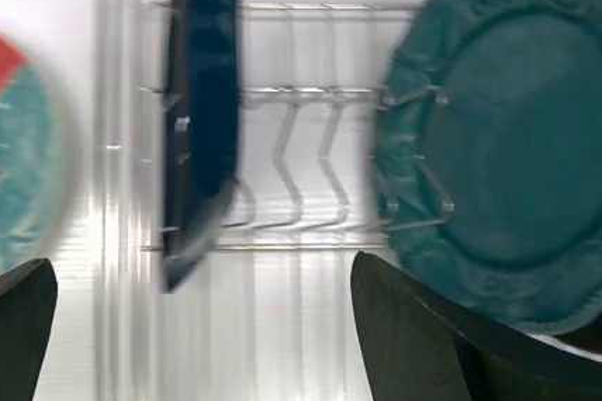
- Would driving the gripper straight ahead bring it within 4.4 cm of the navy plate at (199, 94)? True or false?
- true
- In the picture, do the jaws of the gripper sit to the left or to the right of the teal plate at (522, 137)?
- left
